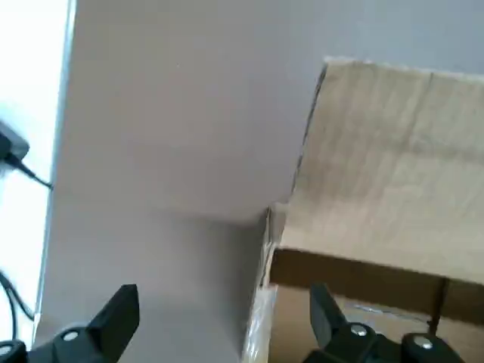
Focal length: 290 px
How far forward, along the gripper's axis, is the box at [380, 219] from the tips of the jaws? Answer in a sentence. The remaining forward travel before the fingers are even with the box at [380, 219] is 1.1 cm.
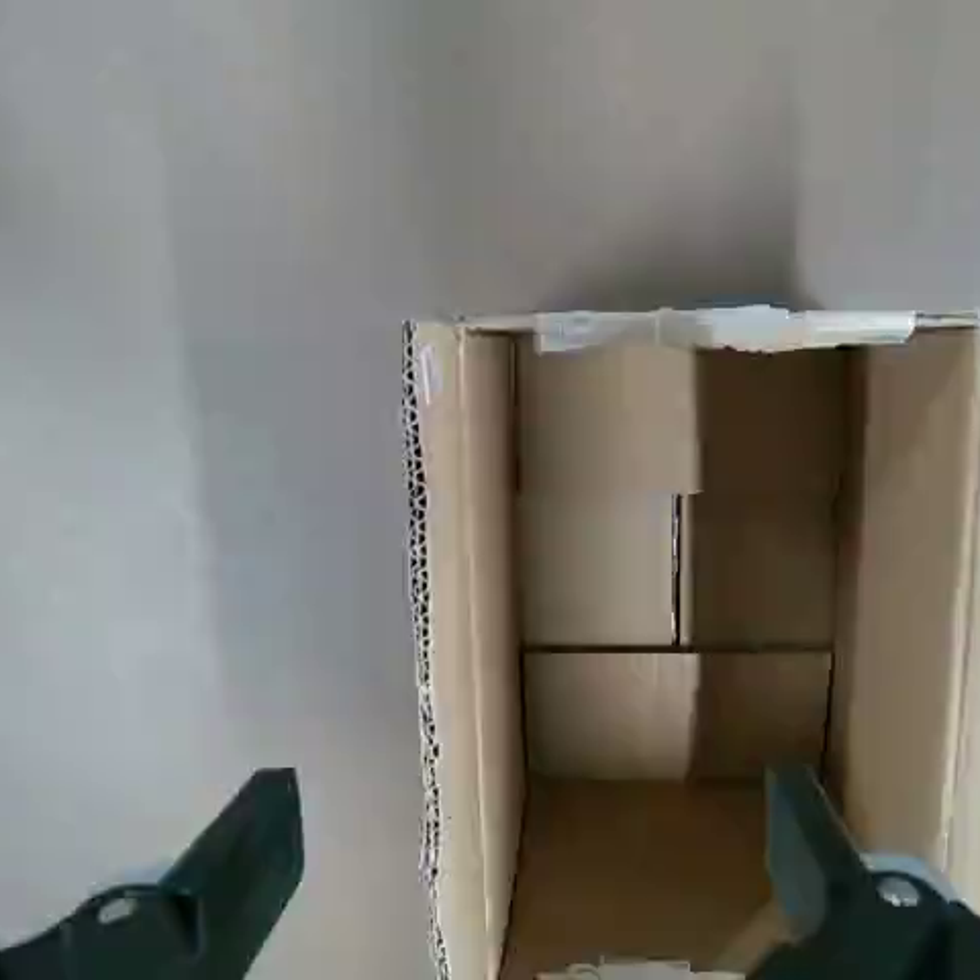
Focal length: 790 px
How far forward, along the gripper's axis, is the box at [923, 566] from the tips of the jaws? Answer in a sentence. The remaining forward travel before the fingers are even with the box at [923, 566] is 22.5 cm.
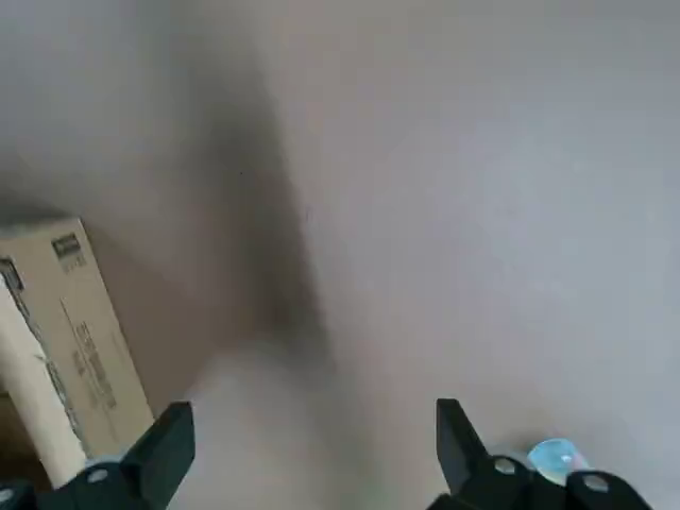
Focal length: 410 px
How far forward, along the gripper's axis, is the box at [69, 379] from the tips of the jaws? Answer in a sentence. The remaining forward travel before the fingers are even with the box at [69, 379] is 28.1 cm.
